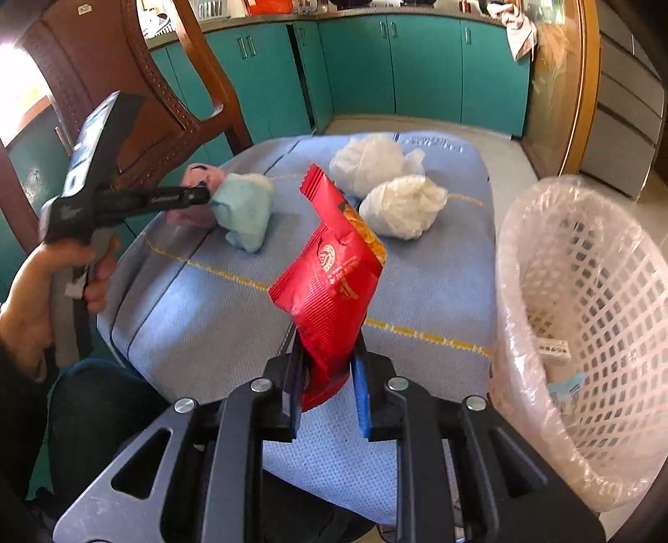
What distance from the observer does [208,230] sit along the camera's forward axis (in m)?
0.275

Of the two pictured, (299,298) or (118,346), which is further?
(118,346)

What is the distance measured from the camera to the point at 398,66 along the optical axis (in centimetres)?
108.8

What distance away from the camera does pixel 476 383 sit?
0.128 meters

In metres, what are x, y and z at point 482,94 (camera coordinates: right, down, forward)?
(0.870, -1.013, 1.015)

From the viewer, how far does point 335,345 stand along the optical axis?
9.0 centimetres

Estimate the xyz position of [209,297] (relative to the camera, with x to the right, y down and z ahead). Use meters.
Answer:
(-0.108, 0.023, 0.211)

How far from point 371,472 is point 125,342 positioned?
255 millimetres

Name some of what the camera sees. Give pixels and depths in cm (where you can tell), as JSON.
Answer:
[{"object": "pink wrapper", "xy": [200, 175], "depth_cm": 23.7}, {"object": "white lined basket", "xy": [584, 334]}, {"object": "red snack packet", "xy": [334, 275], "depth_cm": 8.6}]

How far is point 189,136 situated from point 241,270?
24.8 centimetres

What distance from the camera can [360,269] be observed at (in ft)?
0.280

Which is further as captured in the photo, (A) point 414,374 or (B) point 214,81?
(B) point 214,81

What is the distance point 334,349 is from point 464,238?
167mm

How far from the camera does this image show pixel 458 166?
0.268 meters

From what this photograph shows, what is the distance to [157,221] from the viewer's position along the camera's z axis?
29.0 centimetres

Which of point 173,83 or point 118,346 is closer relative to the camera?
point 118,346

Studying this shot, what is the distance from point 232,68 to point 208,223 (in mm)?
810

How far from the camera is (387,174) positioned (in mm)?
198
